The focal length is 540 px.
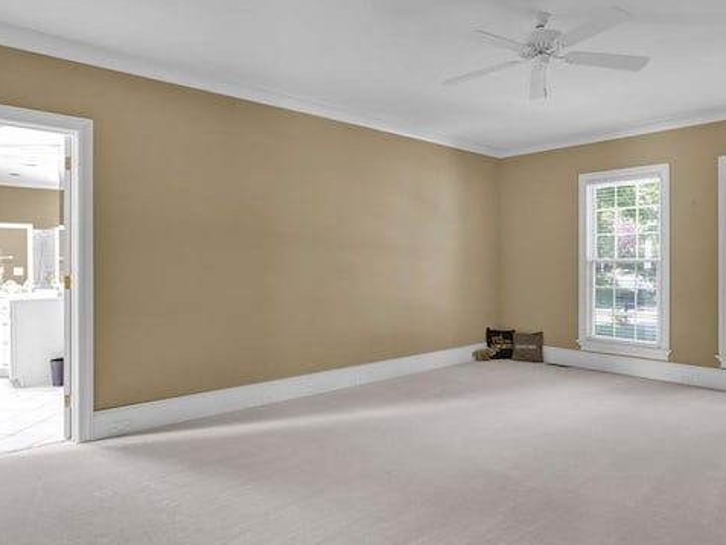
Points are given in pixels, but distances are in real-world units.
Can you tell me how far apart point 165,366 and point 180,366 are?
0.12 meters

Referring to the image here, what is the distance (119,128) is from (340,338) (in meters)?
2.74

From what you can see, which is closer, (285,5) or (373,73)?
(285,5)

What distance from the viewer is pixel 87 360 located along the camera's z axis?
3.95m

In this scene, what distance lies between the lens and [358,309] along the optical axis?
571cm

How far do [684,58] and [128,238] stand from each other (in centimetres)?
437

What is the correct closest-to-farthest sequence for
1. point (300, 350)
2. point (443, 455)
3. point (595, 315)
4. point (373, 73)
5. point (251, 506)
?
point (251, 506)
point (443, 455)
point (373, 73)
point (300, 350)
point (595, 315)

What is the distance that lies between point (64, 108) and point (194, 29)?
1108 millimetres

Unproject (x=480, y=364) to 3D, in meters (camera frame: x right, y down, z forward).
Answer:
(1.45, 1.14, 6.68)

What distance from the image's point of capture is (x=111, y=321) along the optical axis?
161 inches

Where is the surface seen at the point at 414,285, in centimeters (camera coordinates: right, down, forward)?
(61, 15, 631)

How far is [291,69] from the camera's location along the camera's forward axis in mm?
4343

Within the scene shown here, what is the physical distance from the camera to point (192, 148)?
448 cm

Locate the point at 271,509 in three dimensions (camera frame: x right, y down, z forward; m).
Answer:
(-0.48, 1.24, 2.89)

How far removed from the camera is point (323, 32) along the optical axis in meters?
3.63

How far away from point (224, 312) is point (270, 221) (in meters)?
0.92

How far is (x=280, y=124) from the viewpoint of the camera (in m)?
5.04

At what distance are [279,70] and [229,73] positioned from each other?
417 mm

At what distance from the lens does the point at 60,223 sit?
7.21m

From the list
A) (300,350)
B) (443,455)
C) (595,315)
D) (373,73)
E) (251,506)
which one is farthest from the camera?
(595,315)

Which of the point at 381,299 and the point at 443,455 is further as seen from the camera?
the point at 381,299

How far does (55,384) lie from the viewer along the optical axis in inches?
238

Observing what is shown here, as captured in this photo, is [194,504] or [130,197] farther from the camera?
[130,197]
